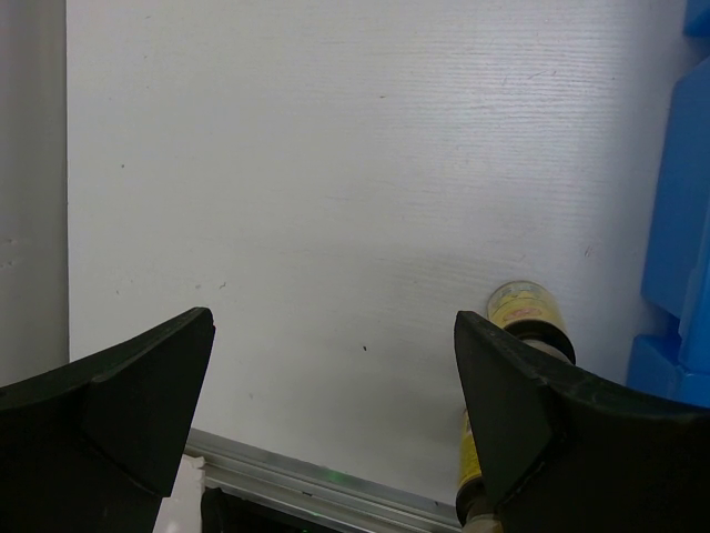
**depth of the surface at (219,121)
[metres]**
0.352

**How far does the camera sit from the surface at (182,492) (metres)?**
0.407

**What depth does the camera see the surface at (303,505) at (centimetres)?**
37.2

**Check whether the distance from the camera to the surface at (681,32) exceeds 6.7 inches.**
Yes

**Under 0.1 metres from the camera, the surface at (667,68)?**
No

